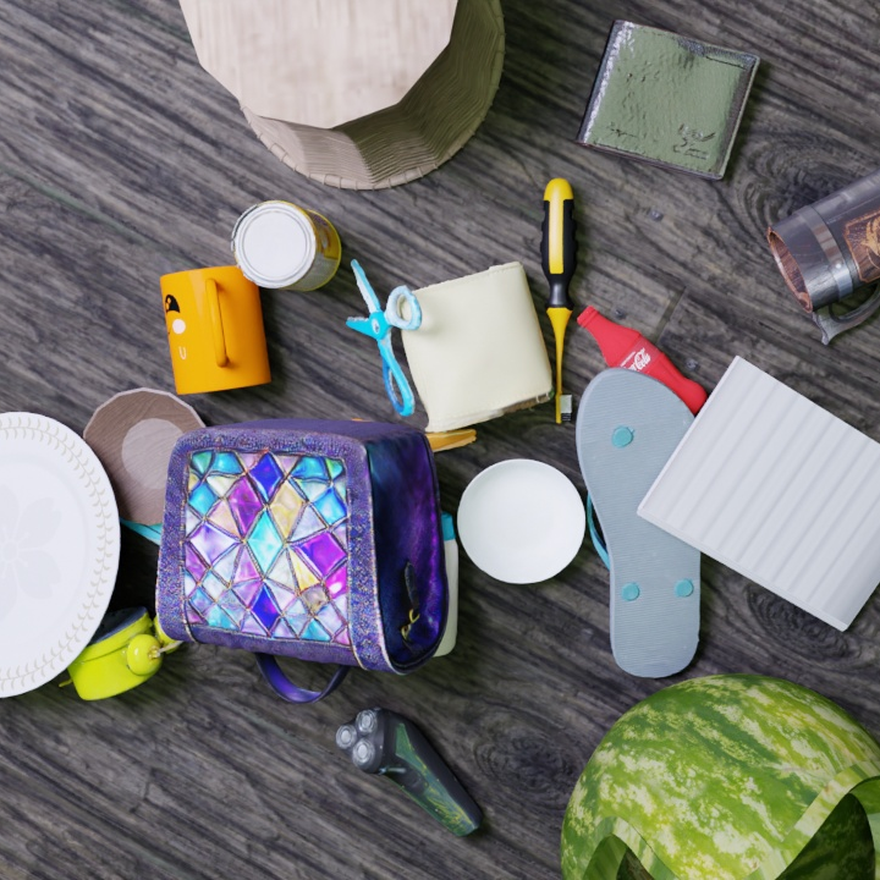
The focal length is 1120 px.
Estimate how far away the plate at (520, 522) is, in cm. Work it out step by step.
Edges: (456, 521), (585, 521)
Actual size parallel to the image plane ≈ 10.8 cm
Size in pixels = 585 - 456 = 129 px
Depth = focal length × actual size / size in pixels = 1120 × 10.8 / 129 = 93.8 cm
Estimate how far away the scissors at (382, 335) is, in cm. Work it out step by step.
Edges: (351, 261), (409, 415)
Actual size parallel to the image plane ≈ 13.1 cm
Size in pixels = √((409 - 351)² + (415 - 261)²) = 165 px
Depth = focal length × actual size / size in pixels = 1120 × 13.1 / 165 = 88.9 cm
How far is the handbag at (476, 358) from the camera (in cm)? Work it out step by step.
Edges: (456, 278), (493, 418)
Actual size parallel to the image plane ≈ 11.6 cm
Size in pixels = √((493 - 456)² + (418 - 278)²) = 145 px
Depth = focal length × actual size / size in pixels = 1120 × 11.6 / 145 = 89.6 cm
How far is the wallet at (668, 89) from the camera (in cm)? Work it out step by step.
Edges: (595, 80), (741, 120)
Actual size parallel to the image plane ≈ 11.9 cm
Size in pixels = √((741 - 595)² + (120 - 80)²) = 151 px
Depth = focal length × actual size / size in pixels = 1120 × 11.9 / 151 = 88.3 cm
